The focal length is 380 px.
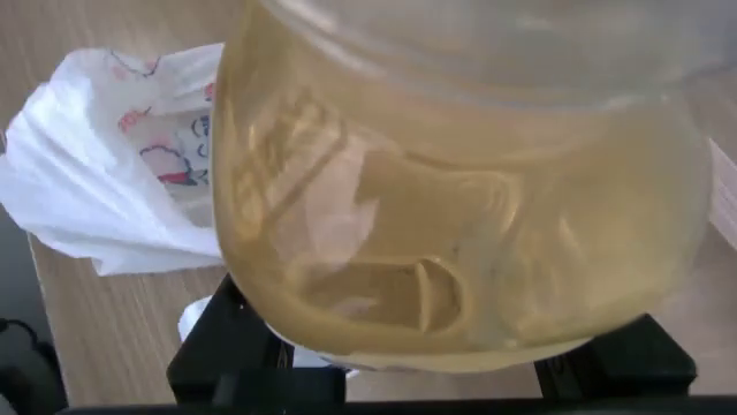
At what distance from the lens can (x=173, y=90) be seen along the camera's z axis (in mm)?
331

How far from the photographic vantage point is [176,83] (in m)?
0.336
